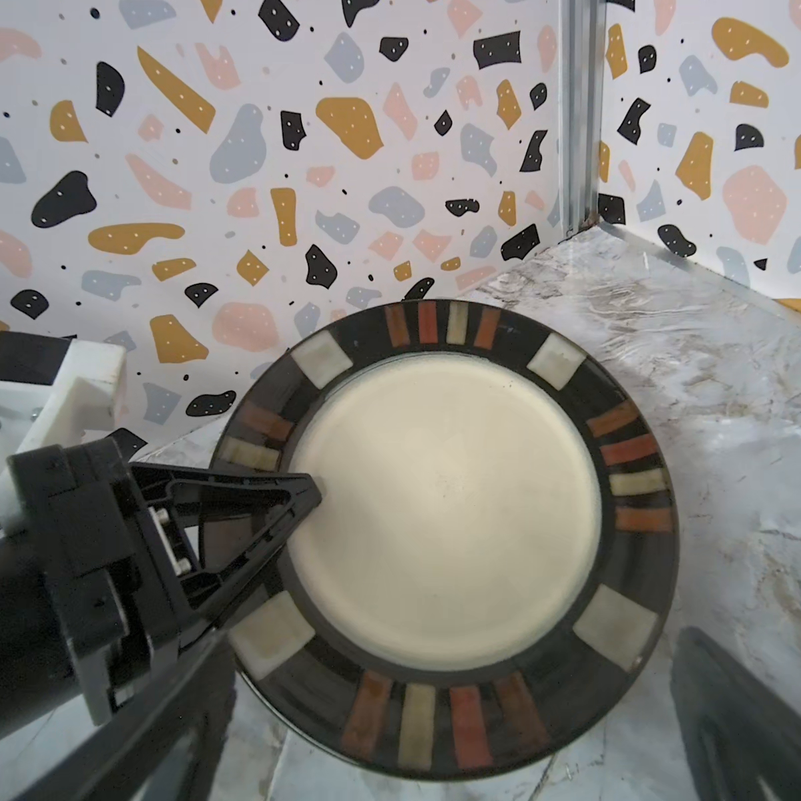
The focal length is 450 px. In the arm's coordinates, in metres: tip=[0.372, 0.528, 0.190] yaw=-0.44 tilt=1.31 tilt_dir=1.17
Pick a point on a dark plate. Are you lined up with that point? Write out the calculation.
Dark plate: pixel (418, 724)
Going straight down, the gripper lands at: (495, 764)
Gap right in the picture ~ -0.028 m
Gap up in the picture ~ 0.012 m
Picture right, in the arm's axes = (cos(yaw), sin(yaw)) = (cos(-0.44), sin(-0.44)) = (0.905, -0.426)
Picture up, in the arm's axes = (-sin(yaw), cos(yaw)) = (0.426, 0.905)
Move = gap right * picture right + gap up * picture up = -0.028 * (0.905, -0.426) + 0.012 * (0.426, 0.905) = (-0.020, 0.023) m
Goal = tip + move = (0.372, 0.528) + (-0.020, 0.023) = (0.352, 0.551) m
Length of the move = sqrt((-0.020)**2 + 0.023**2) = 0.030 m
Lined up (within 0.02 m)? 0.030 >= 0.02, so no
